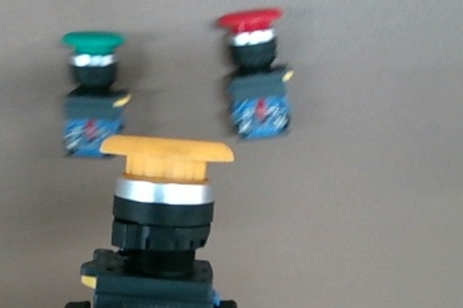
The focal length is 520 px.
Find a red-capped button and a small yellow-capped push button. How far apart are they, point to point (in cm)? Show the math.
Red-capped button: pixel (250, 19), depth ≈ 30.8 cm
Small yellow-capped push button: pixel (156, 158), depth ≈ 15.3 cm
Difference in the image plane ≈ 9.2 cm
Depth difference = 30.8 - 15.3 = 15.5 cm
Straight-line distance = √(difference in the image plane² + depth difference²) = √(9.2² + 15.5²) = 18.0 cm
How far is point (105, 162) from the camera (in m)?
0.359
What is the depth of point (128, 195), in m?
0.150
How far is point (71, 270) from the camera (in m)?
0.379
